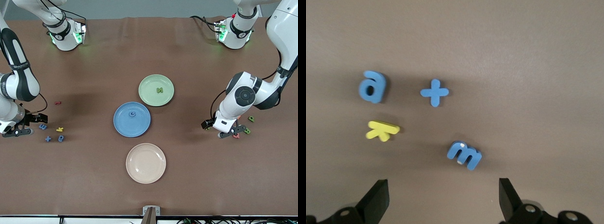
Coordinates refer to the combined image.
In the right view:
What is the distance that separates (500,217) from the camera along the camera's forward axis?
239 mm

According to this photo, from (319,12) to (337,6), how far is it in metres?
0.020

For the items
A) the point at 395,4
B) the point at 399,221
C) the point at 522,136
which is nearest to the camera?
the point at 395,4

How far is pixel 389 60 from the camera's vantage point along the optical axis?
0.204 metres

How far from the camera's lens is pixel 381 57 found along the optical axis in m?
0.204

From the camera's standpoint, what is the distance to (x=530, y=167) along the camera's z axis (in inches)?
8.88

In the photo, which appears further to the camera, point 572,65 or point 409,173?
point 409,173

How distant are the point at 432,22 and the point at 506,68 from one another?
0.092 meters

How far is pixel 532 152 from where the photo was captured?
0.222 m

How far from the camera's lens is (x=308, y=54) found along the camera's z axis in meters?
0.204

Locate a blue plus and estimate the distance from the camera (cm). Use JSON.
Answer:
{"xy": [434, 92], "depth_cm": 20.4}

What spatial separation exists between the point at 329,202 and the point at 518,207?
0.801 ft

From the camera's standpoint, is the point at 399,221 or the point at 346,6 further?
the point at 399,221

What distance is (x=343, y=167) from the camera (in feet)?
0.749

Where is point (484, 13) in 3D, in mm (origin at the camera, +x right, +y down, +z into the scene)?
(30, -101, 194)

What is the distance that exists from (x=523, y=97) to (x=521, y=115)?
0.021 metres

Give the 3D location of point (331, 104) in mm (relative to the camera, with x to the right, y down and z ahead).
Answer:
(-141, -9, 214)

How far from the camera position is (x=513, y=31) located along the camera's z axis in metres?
0.197
